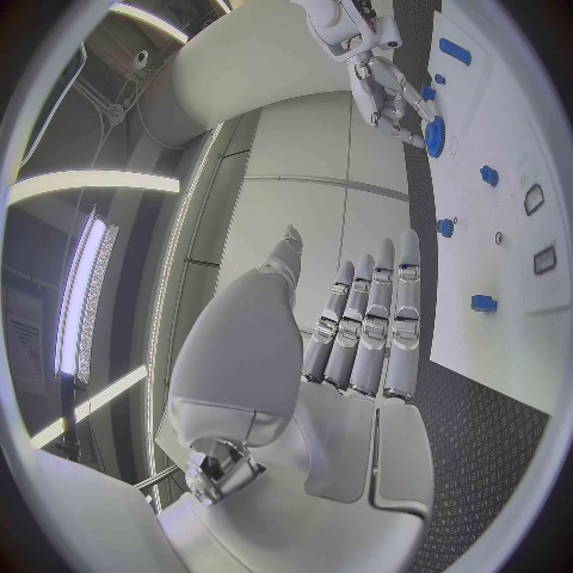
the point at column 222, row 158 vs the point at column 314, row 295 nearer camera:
point at column 314, row 295
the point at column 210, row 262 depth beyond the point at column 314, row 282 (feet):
1.8
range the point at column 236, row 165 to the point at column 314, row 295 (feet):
4.6
